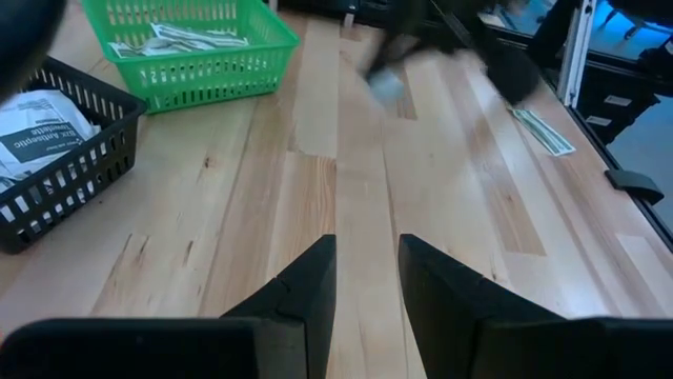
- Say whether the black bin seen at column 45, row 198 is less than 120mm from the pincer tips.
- no
